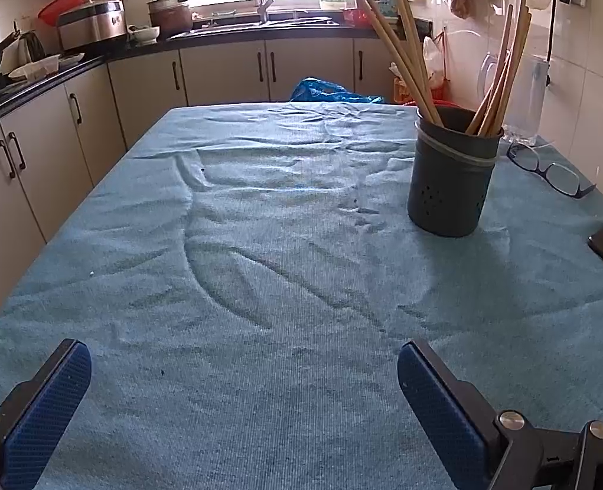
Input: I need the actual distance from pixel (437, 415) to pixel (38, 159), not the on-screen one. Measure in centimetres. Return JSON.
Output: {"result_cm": 126.8}
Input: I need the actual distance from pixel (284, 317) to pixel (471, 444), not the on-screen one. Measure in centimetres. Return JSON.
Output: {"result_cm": 18.3}
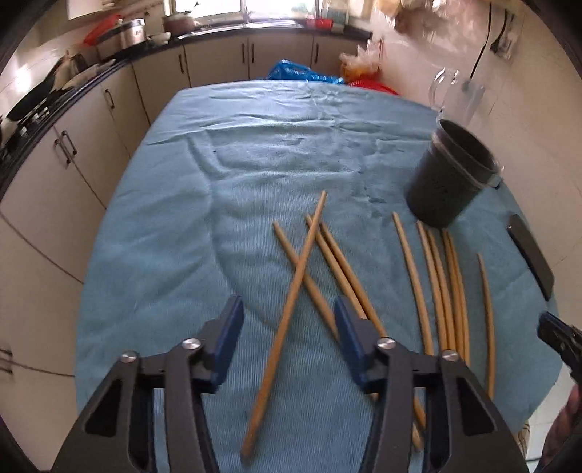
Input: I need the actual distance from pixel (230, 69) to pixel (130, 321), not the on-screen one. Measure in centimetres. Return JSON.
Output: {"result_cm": 137.5}
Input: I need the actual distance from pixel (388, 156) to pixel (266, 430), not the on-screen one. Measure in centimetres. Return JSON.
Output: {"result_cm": 33.8}
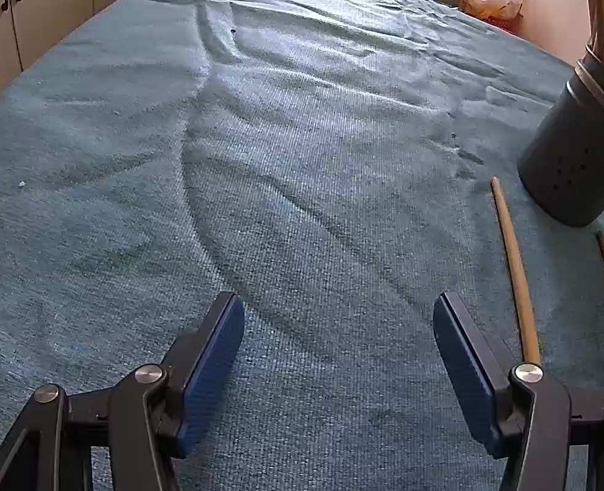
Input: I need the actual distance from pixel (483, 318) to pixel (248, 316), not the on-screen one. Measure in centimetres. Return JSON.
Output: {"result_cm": 10.2}
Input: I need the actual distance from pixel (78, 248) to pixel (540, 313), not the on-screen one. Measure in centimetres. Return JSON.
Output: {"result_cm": 21.4}
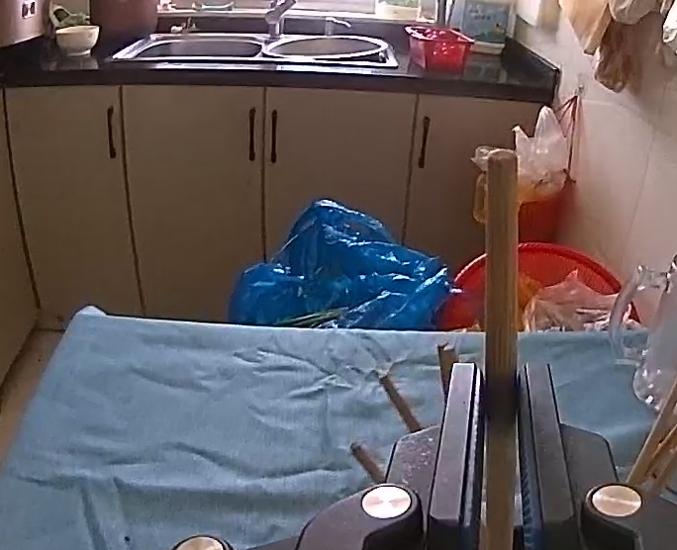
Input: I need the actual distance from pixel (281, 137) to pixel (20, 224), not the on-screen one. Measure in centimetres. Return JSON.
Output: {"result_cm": 80.6}
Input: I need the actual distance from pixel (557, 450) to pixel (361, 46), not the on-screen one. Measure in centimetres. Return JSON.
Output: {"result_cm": 164.2}
